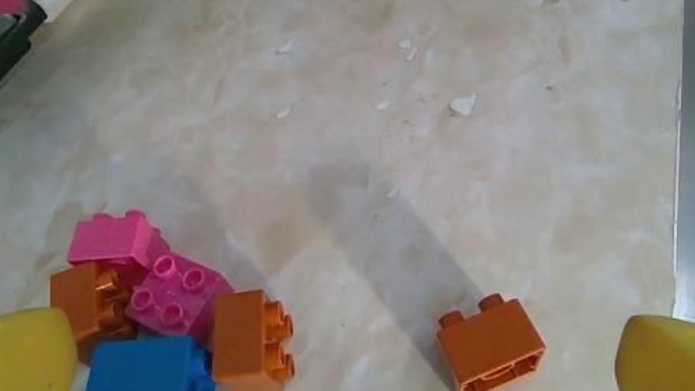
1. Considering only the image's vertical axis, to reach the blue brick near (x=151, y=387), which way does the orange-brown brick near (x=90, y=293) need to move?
down
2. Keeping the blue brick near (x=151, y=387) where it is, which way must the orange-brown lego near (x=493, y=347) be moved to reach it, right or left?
left
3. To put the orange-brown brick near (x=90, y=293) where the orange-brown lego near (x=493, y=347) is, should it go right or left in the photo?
right
